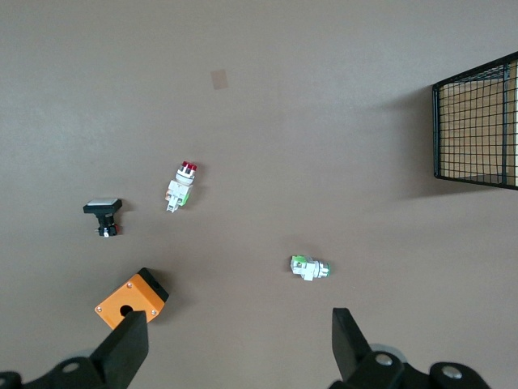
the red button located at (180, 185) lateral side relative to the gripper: left
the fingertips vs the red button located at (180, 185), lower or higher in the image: lower
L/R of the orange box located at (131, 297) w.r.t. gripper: left
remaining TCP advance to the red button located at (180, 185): 34.3 centimeters
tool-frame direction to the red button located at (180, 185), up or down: up
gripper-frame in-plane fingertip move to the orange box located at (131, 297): left by 19.4 centimeters, down by 12.2 centimeters
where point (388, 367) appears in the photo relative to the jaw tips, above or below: below
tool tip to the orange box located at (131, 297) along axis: 31.4 centimeters
